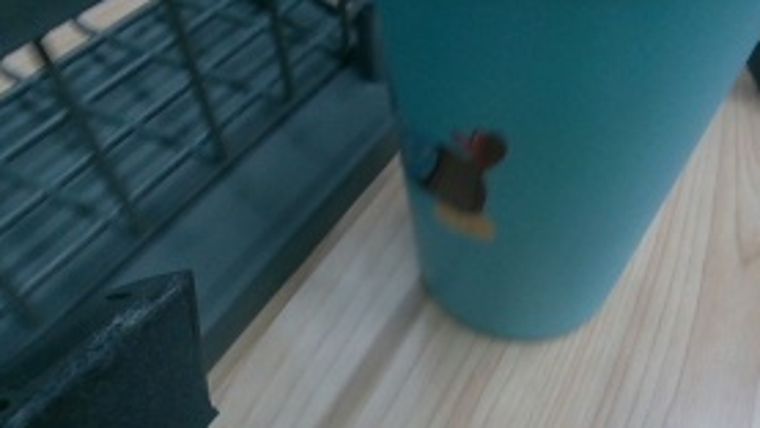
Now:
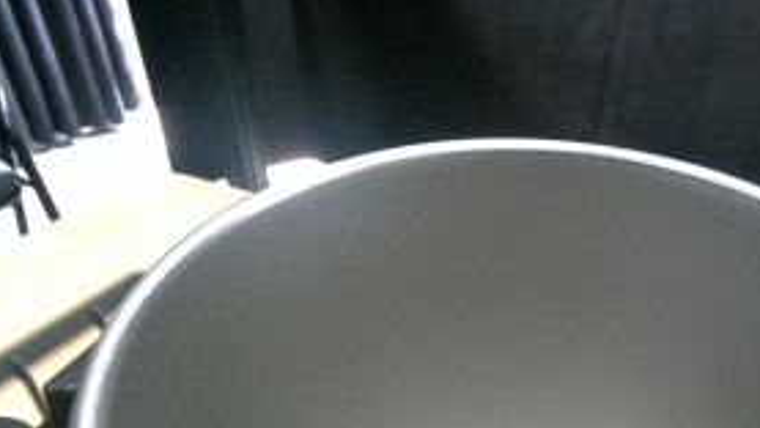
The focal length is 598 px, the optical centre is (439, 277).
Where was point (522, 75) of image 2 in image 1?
out of view
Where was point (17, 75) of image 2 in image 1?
out of view
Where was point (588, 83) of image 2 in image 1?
out of view
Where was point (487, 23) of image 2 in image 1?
out of view
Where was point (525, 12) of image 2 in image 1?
out of view
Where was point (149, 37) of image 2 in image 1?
out of view
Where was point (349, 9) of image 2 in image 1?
out of view
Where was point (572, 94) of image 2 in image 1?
out of view
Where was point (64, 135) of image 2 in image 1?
out of view
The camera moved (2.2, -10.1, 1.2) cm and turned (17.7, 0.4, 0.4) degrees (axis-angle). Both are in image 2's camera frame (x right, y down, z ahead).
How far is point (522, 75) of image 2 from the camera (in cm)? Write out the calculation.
Same point in image 1: out of view, so can't triangulate
Depth ≈ 113.8 cm
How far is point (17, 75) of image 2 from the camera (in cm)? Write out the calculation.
Same point in image 1: out of view, so can't triangulate
Depth ≈ 184.0 cm
